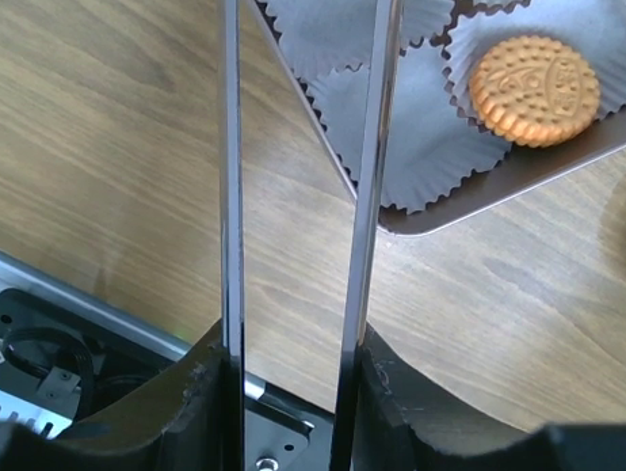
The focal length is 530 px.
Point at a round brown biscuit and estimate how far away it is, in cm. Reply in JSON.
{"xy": [533, 87], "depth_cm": 19.9}
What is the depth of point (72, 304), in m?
0.29
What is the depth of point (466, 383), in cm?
31.7
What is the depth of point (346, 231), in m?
0.26
